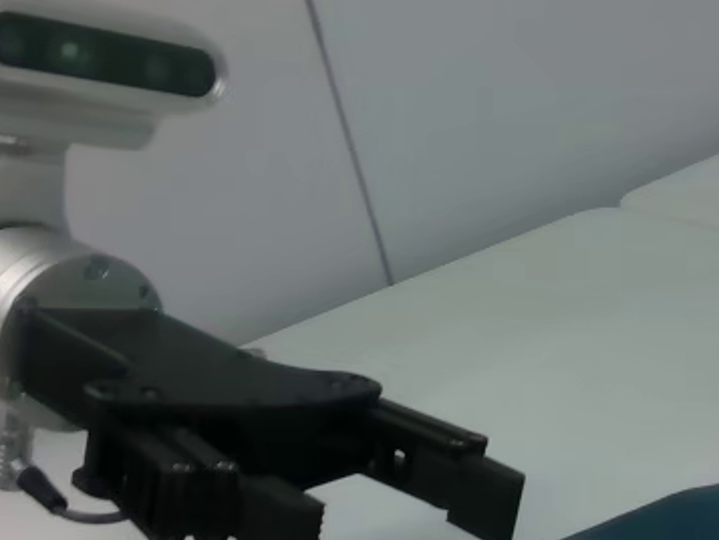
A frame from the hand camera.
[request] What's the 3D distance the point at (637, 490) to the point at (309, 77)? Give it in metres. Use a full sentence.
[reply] The distance from the point at (637, 490) to the point at (309, 77) is 0.476 m.
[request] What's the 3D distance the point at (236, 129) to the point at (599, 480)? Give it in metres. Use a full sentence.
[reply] The distance from the point at (236, 129) to the point at (599, 480) is 0.453 m.
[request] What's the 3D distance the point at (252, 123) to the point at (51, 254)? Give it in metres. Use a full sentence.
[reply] The distance from the point at (252, 123) to the point at (51, 254) is 0.486 m.
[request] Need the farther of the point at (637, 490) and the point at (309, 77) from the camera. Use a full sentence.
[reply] Comparing the point at (309, 77) and the point at (637, 490), the more distant object is the point at (309, 77).
